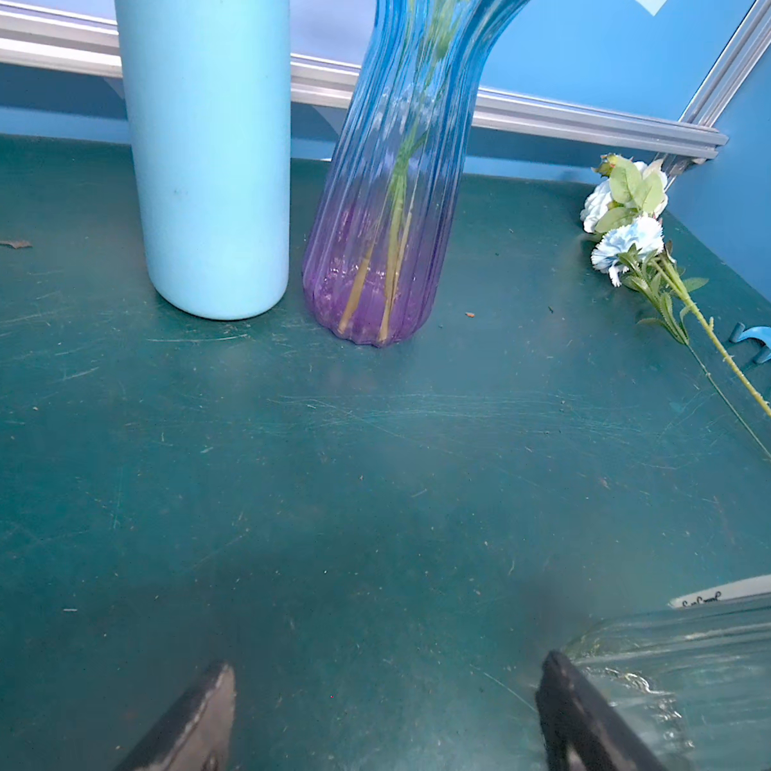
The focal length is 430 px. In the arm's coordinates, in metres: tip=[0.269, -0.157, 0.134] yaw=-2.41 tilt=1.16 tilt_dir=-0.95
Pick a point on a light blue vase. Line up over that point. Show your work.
Light blue vase: pixel (204, 52)
Spot straight below the gripper: (318, 717)
Offset right in the picture ≈ -0.092 m
Offset up in the picture ≈ 0.217 m
Picture right, in the arm's axes = (cos(yaw), sin(yaw)) = (cos(-2.41), sin(-2.41)) = (-0.744, -0.668)
Picture up, in the arm's axes = (-sin(yaw), cos(yaw)) = (0.668, -0.744)
Move = offset right × picture right + offset up × picture up = -0.092 × (-0.744, -0.668) + 0.217 × (0.668, -0.744) = (0.213, -0.100) m
New position = tip + move = (0.269, -0.157) + (0.213, -0.100) = (0.482, -0.257) m
Distance to move = √(0.213² + (-0.100)²) = 0.235 m
Lined up before moving (within 0.02 m)? 0.235 ≥ 0.02, so no
